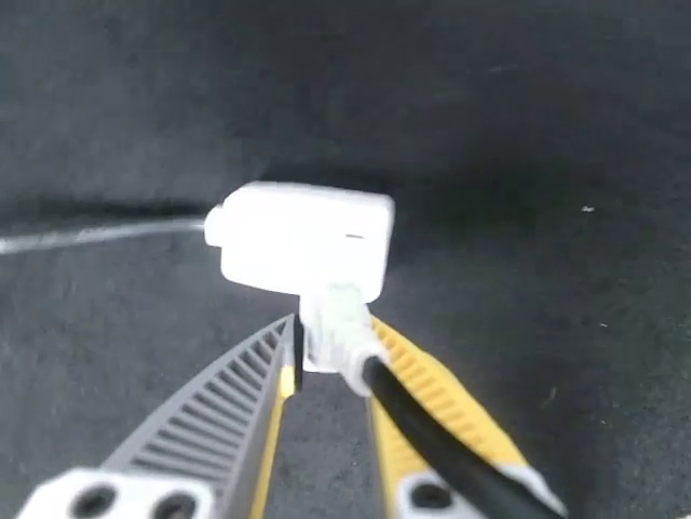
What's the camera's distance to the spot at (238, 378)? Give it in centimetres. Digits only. 10.1
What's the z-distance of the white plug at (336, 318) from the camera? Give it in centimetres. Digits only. 12.0
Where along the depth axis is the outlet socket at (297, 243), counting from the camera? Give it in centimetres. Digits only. 14.4
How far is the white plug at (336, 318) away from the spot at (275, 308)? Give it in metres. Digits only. 0.060
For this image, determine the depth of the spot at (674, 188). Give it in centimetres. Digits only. 15.2
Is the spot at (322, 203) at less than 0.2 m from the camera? Yes
